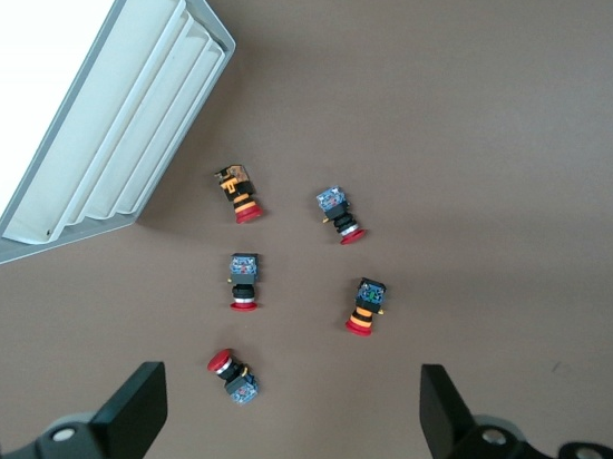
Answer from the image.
From the point at x=151, y=3, how far is the point at x=554, y=195?
A) 9.9 in
B) 21.6 in
Answer: B)
From the point at x=168, y=332, how far is the point at x=230, y=179?
A) 1.3 in
B) 9.8 in
C) 5.0 in
D) 2.5 in
Answer: B)
From the point at x=181, y=183, how far is the point at x=565, y=311?
A) 45.1 in
B) 22.9 in
Answer: B)
Could you estimate how far the point at x=181, y=183 is from the camera?
A) 243.9 in
B) 23.9 in
C) 112.4 in
D) 51.8 in
Answer: B)
Let me know the depth of the point at x=230, y=179.
A) 44.3 in
B) 22.4 in
Answer: B)
Work out how far the point at x=554, y=195 is from the camera's viewpoint.
A) 58.1 in
B) 36.8 in
C) 23.3 in
D) 14.8 in
Answer: C)
depth check: the point at x=151, y=3 vs the point at x=328, y=348, which is farther
A) the point at x=328, y=348
B) the point at x=151, y=3
Answer: A)
